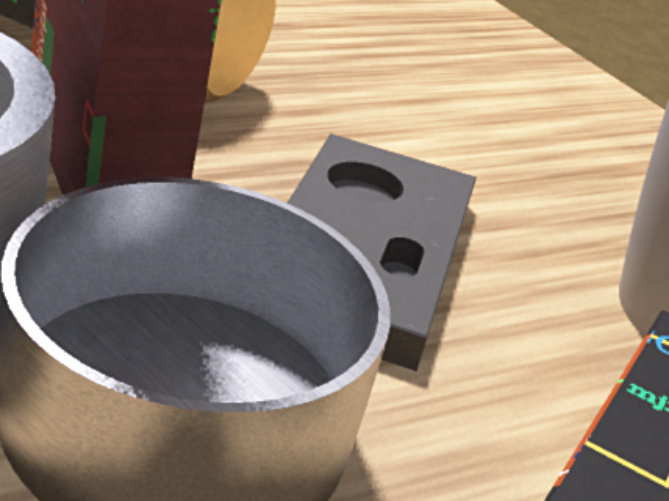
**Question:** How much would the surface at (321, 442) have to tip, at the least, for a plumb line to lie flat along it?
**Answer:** 1°

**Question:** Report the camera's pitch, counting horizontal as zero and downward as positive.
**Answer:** 32°

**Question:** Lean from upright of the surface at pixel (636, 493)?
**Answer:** 90°

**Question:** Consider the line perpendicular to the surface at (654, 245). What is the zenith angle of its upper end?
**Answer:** 84°

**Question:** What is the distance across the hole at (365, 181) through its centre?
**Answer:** 1 inch

